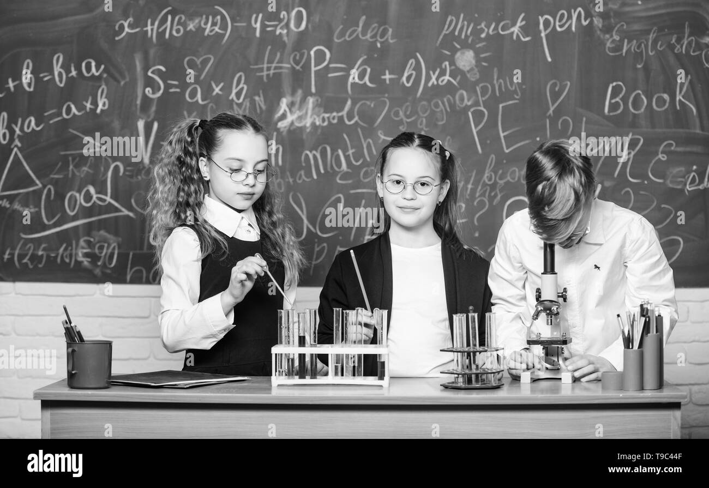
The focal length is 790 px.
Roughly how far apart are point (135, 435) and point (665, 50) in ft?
9.28

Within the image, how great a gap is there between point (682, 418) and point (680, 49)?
1.63 m

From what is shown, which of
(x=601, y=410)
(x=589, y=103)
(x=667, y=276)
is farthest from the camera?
(x=589, y=103)

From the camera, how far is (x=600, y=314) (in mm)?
2428

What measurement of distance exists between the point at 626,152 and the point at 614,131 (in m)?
0.10

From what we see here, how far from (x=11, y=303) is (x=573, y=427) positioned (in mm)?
2672

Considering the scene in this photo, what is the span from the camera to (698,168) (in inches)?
138

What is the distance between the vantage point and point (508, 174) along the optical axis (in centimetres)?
351

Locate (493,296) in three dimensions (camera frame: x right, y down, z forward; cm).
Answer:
(43, 16, 245)

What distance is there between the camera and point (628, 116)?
138 inches

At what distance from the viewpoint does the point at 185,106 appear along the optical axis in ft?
11.6

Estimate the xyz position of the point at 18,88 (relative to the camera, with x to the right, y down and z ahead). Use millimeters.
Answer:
(-1519, -703, 3580)

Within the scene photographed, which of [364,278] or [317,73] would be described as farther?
[317,73]

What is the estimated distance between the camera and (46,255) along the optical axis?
3.54 metres

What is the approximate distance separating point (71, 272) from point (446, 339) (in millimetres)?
1915

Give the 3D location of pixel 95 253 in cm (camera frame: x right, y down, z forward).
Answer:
(-116, 4, 353)

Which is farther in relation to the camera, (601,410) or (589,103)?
(589,103)

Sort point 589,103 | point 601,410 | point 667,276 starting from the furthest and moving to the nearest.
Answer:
point 589,103 → point 667,276 → point 601,410

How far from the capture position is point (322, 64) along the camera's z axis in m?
3.52

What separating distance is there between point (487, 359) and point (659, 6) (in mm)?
2260

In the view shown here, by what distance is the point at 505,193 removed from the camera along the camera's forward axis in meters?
3.50

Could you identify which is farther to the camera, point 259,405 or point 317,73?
point 317,73

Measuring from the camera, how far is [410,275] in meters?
2.52
